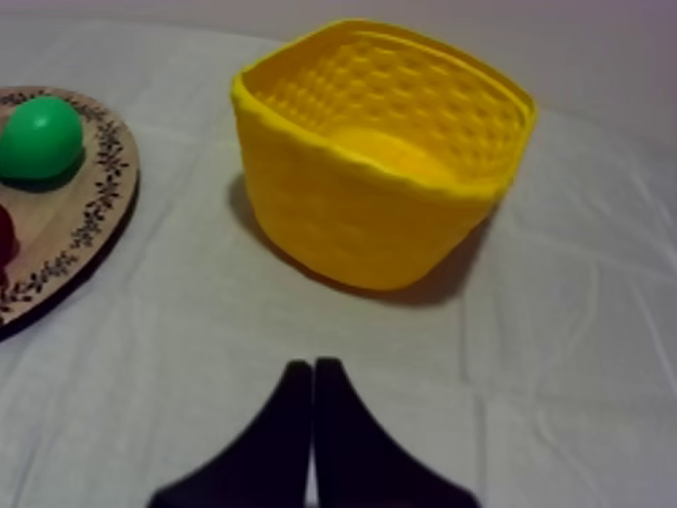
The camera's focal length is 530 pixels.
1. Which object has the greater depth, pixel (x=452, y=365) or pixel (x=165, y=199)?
pixel (x=165, y=199)
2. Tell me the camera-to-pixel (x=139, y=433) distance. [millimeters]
~247 mm
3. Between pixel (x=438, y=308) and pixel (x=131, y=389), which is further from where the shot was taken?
pixel (x=438, y=308)
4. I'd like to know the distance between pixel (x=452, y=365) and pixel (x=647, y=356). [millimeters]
~180 mm
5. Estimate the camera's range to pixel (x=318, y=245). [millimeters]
~325 mm
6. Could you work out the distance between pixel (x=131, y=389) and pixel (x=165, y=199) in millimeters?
~157 mm
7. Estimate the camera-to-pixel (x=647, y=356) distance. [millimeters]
~360 mm
